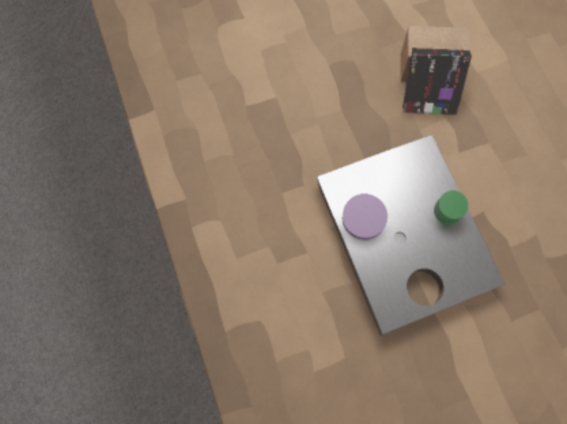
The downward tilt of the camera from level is 75°.
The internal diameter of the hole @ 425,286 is 38 mm.
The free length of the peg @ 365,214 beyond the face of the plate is 12 mm.
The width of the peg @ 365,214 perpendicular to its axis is 48 mm.
